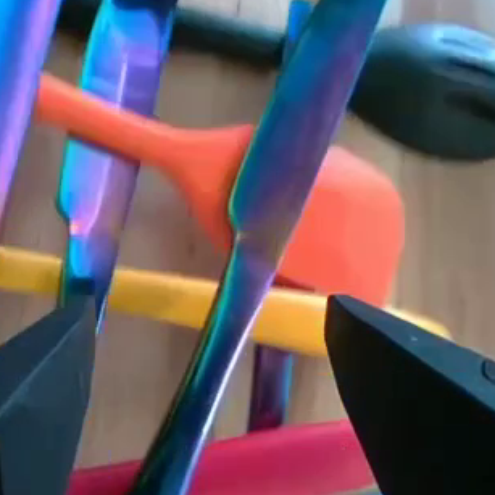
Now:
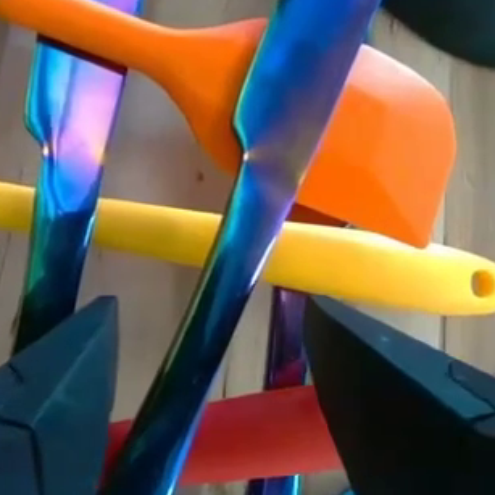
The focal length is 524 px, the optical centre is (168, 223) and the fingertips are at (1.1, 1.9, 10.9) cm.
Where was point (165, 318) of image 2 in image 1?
[165, 375]
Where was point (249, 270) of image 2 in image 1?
[241, 328]
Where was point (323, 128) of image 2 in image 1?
[299, 213]
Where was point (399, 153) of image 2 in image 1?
[359, 235]
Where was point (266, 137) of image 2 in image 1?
[256, 224]
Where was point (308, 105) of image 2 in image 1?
[289, 193]
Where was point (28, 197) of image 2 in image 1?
[55, 267]
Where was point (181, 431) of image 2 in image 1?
[182, 465]
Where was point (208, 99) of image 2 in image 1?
[206, 189]
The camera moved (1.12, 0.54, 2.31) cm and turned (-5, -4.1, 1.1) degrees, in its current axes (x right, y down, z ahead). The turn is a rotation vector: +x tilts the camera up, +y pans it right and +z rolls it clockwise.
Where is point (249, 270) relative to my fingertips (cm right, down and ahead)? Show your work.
In image 1: (241, 328)
Lens distortion: small
Corrected for the turn = (241, 328) rotated by (5, 4.1, -1.1) degrees = (280, 280)
Shift in x = 280 - 249 = 31 px
Pixels from centre = 280 - 168 = 112 px
Depth = (focal length × move right - pixels from centre × move ahead) / shift = (524 × 1.12 - 112 × 2.31) / 31 = (586.88 - 258.72) / 31 = 328.16 / 31 = 10.6 cm
Right of the camera = (x - centre x) × depth / focal length = (249 - 168) × 10.6 / 524 = 1.6 cm
Down from the camera = (y - centre y) × depth / focal length = (270 - 223) × 10.6 / 524 = 1.0 cm
From the fingertips = (right, down, depth) - fingertips = (1.6, 1.0, 10.6) - (1.1, 1.9, 10.9) = (0.5, -0.9, -0.3) cm
Between the fingers? yes
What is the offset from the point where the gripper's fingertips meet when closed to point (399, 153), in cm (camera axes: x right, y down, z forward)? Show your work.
In image 1: (359, 235)
Lens distortion: small
Corrected for the turn = (359, 235) rotated by (5, 4.1, -1.1) degrees = (403, 185)
Shift in y = 185 - 153 = 32 px
Pixels from centre = 185 - 223 = -38 px
Depth = (focal length × move down - pixels from centre × move ahead) / shift = (524 × 0.54 - (-38) × 2.31) / 32 = (282.96 - (-87.78)) / 32 = 370.74 / 32 = 11.6 cm
Right of the camera = (x - centre x) × depth / focal length = (399 - 168) × 11.6 / 524 = 5.1 cm
Down from the camera = (y - centre y) × depth / focal length = (153 - 223) × 11.6 / 524 = -1.5 cm
From the fingertips = (right, down, depth) - fingertips = (5.1, -1.5, 11.6) - (1.1, 1.9, 10.9) = (4.0, -3.4, 0.7) cm
Between the fingers? no
